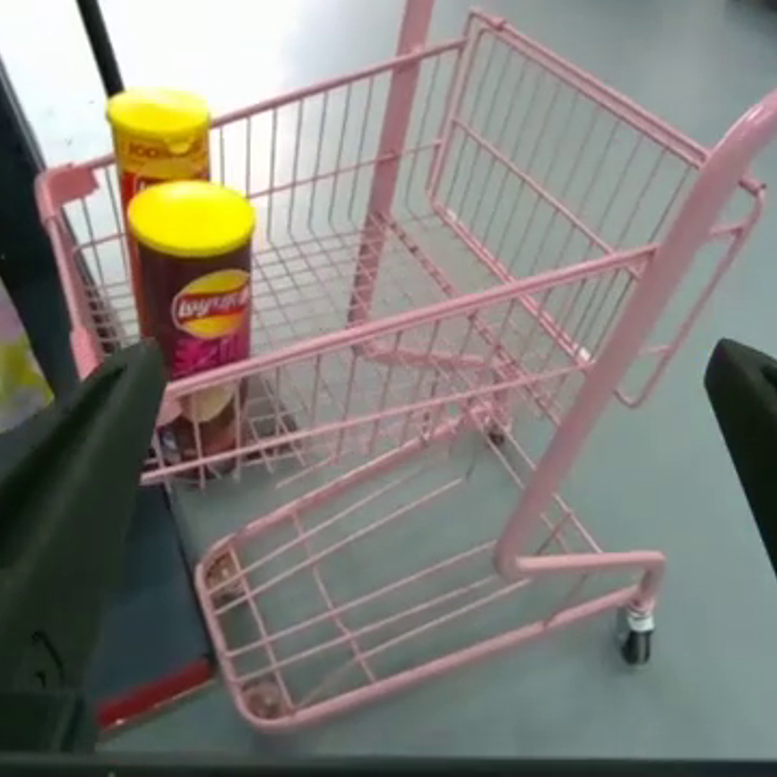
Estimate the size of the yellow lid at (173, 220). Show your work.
Physical size ≈ 6.6 cm
Edges: (128, 220), (253, 220)
Size in pixels = 253 − 128 = 125 px
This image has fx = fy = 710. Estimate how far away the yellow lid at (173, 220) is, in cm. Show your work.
Depth = focal length × physical size ÷ size in pixels = 710 × 6.6 ÷ 125 = 37.5 cm
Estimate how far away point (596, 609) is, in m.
0.957
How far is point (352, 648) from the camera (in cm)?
103.4
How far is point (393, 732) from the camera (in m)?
0.991
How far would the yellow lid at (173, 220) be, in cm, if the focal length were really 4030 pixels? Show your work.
Depth = focal length × physical size ÷ size in pixels = 4030 × 6.6 ÷ 125 = 212.8 cm
